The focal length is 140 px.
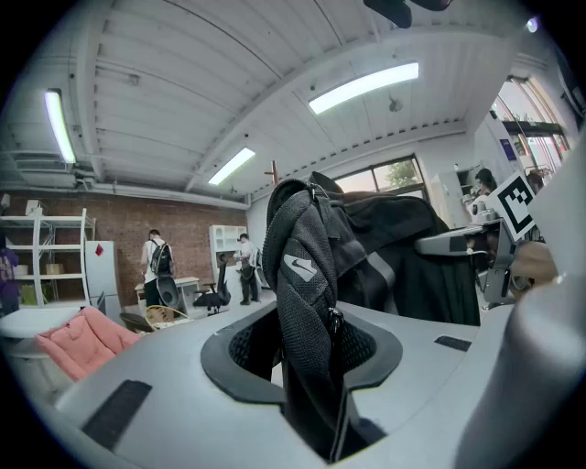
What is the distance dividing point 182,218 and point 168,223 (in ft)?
1.170

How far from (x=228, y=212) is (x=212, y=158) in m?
1.999

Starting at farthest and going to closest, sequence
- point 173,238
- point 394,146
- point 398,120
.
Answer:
point 173,238 > point 394,146 > point 398,120

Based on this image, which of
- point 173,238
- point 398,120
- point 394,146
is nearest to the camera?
point 398,120

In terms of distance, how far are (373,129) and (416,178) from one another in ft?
4.084

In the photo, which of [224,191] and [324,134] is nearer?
[324,134]

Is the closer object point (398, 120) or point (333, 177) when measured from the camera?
point (398, 120)

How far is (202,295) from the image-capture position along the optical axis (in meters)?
1.791

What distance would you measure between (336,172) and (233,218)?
2975 millimetres

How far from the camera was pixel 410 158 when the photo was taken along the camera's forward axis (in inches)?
81.18

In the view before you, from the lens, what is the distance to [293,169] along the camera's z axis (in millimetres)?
2978

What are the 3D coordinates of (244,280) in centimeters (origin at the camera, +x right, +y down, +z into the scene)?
(-110.5, 100.0, 273.8)

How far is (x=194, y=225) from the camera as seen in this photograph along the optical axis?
9.344ft

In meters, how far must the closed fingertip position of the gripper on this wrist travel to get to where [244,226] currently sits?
3.895

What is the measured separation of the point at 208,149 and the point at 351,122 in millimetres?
2280

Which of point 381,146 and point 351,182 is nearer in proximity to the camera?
point 381,146

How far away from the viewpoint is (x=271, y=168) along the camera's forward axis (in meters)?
2.772

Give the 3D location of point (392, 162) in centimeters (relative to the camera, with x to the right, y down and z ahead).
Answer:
(192.0, -142.3, 227.3)

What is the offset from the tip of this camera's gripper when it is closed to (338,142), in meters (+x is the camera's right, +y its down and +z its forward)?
(0.739, -1.681, 2.049)

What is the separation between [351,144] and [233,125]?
2.008m

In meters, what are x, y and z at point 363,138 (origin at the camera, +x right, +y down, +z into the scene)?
(1.210, -1.702, 2.057)

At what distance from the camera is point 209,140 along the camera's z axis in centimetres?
165.1

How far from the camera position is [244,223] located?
159.56 inches

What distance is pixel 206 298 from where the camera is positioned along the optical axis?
5.807 feet

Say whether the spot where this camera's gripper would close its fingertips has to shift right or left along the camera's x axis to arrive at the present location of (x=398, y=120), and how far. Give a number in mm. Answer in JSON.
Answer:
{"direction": "right", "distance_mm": 1620}

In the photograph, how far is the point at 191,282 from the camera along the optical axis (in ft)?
7.279

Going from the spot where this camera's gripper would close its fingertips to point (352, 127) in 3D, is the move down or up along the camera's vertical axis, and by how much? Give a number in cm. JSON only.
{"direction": "up", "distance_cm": 173.6}
